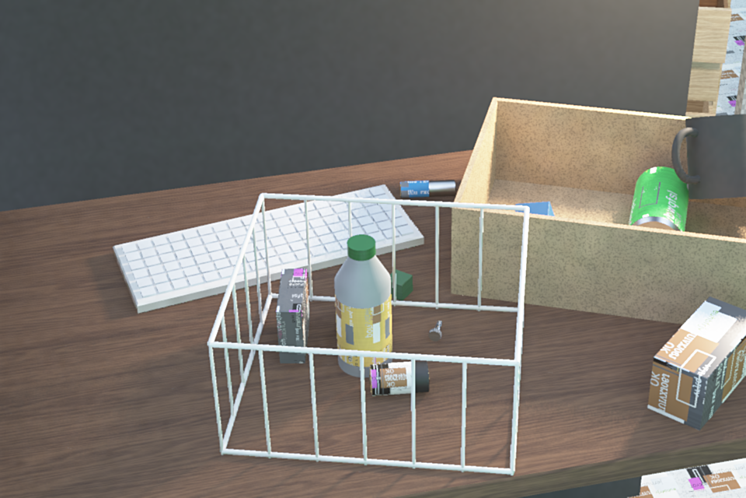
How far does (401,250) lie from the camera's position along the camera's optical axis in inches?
66.94

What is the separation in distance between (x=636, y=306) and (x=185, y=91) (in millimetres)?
730

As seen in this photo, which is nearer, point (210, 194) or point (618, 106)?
point (210, 194)

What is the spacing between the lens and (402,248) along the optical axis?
169.8 centimetres

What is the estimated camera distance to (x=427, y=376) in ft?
4.797

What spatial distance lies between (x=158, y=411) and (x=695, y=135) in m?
0.706

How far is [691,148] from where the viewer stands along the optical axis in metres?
1.662

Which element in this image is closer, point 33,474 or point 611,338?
point 33,474

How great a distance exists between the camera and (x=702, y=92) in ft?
9.841

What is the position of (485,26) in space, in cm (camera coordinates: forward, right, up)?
(198.2, 16.0, 31.7)

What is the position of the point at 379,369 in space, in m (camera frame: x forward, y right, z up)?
(1.464, 0.007, -0.127)

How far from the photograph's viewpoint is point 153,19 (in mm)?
1871

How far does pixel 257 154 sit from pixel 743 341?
83.4 centimetres

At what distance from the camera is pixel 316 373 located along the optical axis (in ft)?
4.964

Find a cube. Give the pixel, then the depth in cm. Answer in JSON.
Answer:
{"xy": [402, 285], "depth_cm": 160.2}

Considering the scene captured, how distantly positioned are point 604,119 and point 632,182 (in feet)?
0.317

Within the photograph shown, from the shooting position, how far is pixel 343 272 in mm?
1451

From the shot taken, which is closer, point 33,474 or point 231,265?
point 33,474

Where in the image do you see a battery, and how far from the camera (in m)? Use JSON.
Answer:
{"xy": [398, 378], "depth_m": 1.461}
